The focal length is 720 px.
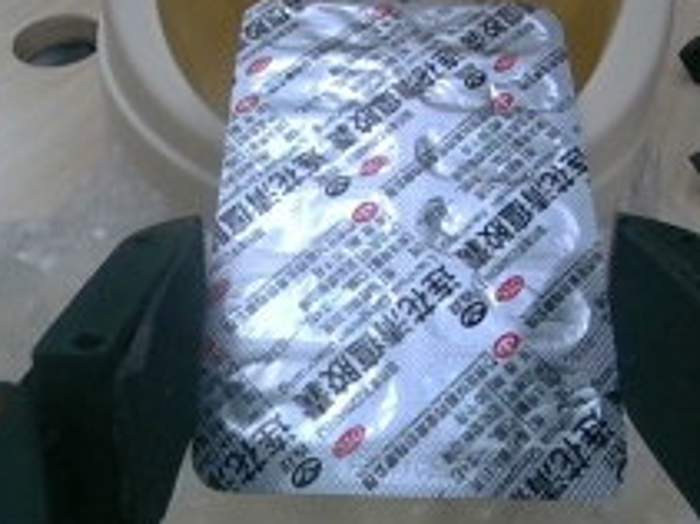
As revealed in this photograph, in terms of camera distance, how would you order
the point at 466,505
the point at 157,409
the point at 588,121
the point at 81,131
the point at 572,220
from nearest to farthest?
1. the point at 157,409
2. the point at 572,220
3. the point at 588,121
4. the point at 466,505
5. the point at 81,131

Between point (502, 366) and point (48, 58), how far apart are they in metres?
0.367

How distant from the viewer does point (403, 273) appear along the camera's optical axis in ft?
0.323

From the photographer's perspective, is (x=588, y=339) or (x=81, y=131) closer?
(x=588, y=339)

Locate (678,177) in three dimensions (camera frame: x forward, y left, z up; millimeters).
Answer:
(342, -156, 40)

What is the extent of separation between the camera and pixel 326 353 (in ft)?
0.309

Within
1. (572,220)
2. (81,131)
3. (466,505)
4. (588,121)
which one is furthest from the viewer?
(81,131)

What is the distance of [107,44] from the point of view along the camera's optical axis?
0.496 ft

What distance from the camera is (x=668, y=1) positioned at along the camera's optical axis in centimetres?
14.3

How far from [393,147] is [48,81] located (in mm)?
313

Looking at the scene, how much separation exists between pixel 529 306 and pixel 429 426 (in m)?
0.021

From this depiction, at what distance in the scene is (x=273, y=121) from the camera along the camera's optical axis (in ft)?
0.371

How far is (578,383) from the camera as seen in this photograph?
9.4 cm

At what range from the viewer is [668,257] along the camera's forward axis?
0.285ft

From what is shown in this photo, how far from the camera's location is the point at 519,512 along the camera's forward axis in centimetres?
23.0

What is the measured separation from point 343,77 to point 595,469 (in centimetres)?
7.0

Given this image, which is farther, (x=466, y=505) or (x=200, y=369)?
(x=466, y=505)

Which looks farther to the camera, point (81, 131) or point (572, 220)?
point (81, 131)

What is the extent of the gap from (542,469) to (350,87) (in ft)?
0.213

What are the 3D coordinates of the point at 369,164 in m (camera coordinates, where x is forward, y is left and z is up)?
(0.108, -0.003, 0.015)

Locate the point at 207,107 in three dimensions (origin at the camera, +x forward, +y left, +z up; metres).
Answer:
(0.134, 0.027, 0.029)

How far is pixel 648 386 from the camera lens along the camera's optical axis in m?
0.088

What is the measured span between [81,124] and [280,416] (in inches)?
11.66
